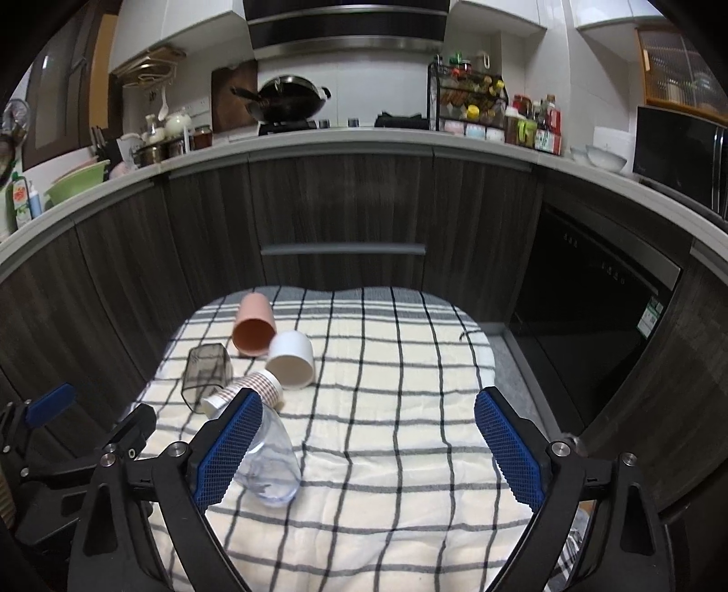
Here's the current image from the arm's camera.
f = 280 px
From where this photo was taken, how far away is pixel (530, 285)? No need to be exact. 92 cm
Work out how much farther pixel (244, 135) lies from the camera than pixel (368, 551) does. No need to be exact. 94 cm
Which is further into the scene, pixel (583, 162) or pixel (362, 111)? Pixel (362, 111)
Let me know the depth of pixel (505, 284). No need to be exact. 102 cm
